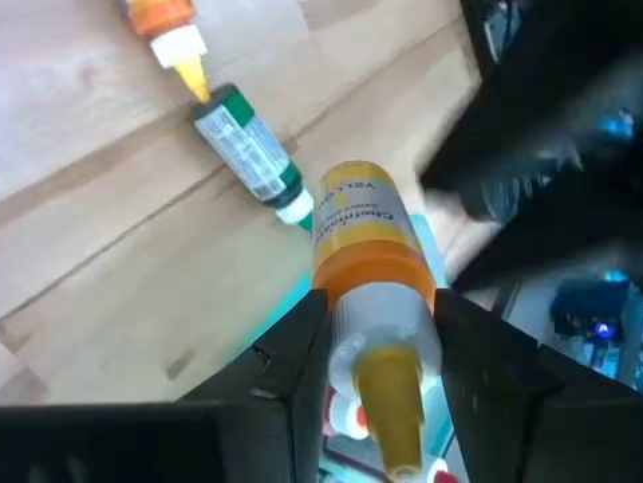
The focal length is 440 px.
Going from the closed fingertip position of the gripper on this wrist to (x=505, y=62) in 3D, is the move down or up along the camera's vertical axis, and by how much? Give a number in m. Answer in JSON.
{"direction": "up", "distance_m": 0.066}

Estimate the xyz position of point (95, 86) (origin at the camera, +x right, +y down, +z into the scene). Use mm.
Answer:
(-119, -82, 238)

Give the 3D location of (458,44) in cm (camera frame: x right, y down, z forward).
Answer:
(17.0, -24.3, 52.9)

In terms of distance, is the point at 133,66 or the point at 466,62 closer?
the point at 133,66

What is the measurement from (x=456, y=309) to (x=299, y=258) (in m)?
0.249

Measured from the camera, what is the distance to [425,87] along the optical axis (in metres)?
0.471

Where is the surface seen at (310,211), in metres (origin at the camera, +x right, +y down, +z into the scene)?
(-0.008, -0.022, 0.314)

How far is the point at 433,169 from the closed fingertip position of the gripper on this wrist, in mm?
39

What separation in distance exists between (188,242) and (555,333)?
3627 millimetres

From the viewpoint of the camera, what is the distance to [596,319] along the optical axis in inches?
117.03

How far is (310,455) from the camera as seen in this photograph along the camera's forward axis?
0.254 ft

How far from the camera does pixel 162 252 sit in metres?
0.264

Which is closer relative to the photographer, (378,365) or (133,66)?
(378,365)

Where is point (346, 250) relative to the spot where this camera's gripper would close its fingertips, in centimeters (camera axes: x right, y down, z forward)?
(-1.1, -1.6, 0.8)

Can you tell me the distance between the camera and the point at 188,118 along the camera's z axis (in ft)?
0.905

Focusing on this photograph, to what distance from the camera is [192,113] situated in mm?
277

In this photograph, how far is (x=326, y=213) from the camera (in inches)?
5.70

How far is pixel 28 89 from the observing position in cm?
21.7

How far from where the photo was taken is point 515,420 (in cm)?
6.8

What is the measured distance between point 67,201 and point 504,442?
0.230 m

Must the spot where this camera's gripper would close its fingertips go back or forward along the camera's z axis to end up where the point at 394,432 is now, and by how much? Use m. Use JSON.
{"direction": "back", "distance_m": 0.029}

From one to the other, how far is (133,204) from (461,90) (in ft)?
1.403

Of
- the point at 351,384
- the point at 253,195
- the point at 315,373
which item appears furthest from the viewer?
the point at 253,195

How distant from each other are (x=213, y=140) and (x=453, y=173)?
19.1 centimetres

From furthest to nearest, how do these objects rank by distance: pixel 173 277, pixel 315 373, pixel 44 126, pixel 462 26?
pixel 462 26
pixel 173 277
pixel 44 126
pixel 315 373

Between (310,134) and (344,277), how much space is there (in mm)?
258
